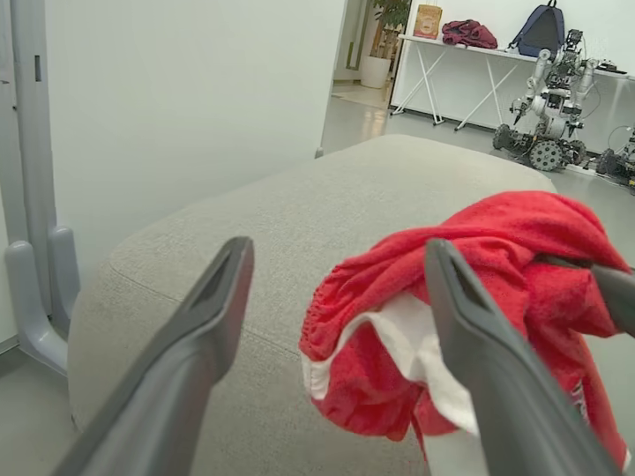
What depth would a depth sensor at the camera report for the shorts at (519, 278)?
a. 11.9 inches b. 5.9 inches
b. 5.9 inches
What's the range from the camera to the surface at (6, 7)?
a. 65.3 inches b. 38.0 inches c. 22.2 inches
c. 22.2 inches
distance from the shorts at (519, 278) to the surface at (509, 358)?
a. 3.2 inches b. 1.5 inches c. 0.7 inches d. 0.3 inches
a. 3.2 inches
Find the depth of the surface at (194, 164).
a. 38.3 inches b. 54.2 inches c. 76.7 inches d. 27.1 inches
a. 38.3 inches
Find the distance between the surface at (584, 303) and the camera.
a. 4.2 inches b. 5.9 inches
b. 5.9 inches
